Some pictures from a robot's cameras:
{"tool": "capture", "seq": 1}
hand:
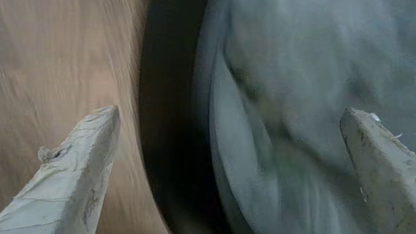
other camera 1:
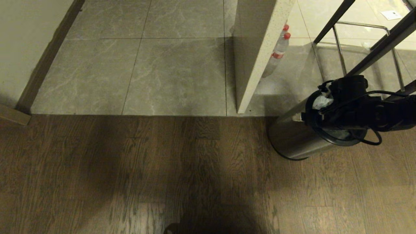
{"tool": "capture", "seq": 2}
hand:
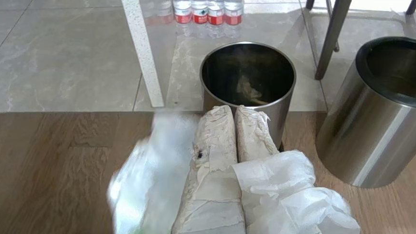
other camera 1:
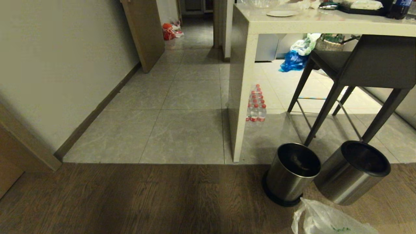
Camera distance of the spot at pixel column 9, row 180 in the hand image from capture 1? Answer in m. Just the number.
0.510
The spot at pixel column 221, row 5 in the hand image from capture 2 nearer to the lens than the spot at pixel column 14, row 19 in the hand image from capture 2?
yes
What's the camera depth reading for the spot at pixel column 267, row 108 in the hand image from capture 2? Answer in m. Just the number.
0.602
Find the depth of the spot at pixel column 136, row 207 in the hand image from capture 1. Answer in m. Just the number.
0.508
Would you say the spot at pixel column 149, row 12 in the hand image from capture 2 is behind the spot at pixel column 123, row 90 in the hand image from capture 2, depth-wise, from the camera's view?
no
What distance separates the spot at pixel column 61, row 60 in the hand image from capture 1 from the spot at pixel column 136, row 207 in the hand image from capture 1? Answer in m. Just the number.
0.257
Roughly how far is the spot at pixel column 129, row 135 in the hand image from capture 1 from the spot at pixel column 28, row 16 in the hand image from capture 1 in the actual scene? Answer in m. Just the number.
0.206
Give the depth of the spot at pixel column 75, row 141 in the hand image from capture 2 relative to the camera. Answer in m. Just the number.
0.929
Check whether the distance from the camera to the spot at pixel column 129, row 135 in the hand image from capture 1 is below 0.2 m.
no
